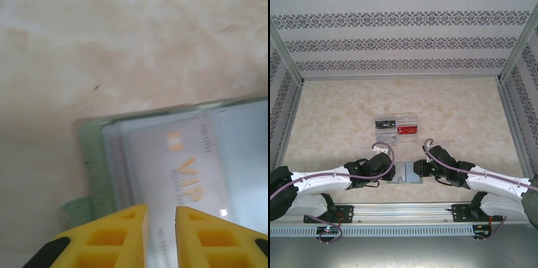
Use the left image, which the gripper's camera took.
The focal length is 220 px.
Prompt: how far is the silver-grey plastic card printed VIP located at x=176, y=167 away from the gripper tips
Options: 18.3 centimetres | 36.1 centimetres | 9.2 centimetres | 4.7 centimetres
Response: 4.7 centimetres

